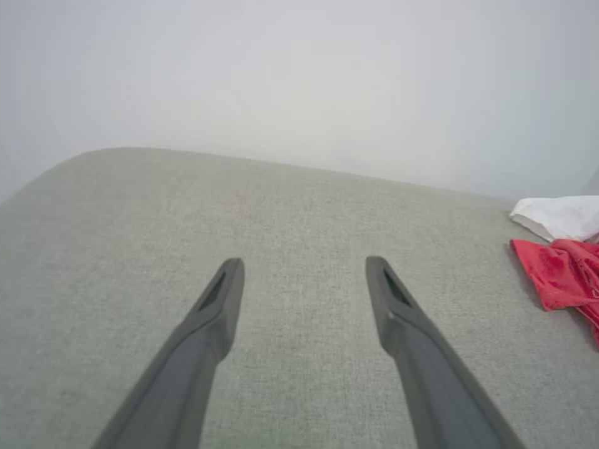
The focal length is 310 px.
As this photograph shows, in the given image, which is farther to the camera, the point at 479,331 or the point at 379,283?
the point at 479,331

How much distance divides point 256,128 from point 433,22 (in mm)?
347

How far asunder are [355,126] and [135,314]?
0.485 m

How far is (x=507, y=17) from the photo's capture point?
46.1cm

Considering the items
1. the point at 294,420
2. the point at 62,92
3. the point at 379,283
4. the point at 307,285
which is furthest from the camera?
the point at 62,92

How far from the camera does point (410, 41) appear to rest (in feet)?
1.590

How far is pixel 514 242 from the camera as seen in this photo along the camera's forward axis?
32.4 centimetres

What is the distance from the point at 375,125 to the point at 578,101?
0.396m

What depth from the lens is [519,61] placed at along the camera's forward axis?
1.641 feet

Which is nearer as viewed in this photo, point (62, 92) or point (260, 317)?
point (260, 317)

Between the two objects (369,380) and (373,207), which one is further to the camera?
(373,207)

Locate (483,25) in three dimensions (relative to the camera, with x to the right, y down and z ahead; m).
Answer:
(0.299, -0.326, 0.468)

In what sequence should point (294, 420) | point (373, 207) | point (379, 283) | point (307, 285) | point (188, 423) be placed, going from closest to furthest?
point (188, 423), point (379, 283), point (294, 420), point (307, 285), point (373, 207)

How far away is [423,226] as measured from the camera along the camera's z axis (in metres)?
0.350

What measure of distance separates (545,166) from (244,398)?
748 mm

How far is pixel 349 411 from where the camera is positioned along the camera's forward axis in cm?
19.0

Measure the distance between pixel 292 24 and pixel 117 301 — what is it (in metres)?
0.465

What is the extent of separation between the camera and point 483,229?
36.4 centimetres

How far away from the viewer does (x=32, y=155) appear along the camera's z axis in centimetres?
60.9

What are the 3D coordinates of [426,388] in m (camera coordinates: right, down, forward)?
(0.026, 0.034, 0.063)

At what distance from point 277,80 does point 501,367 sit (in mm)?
506

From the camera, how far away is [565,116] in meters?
0.562

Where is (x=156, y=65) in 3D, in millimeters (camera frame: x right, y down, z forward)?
(-242, -271, 512)
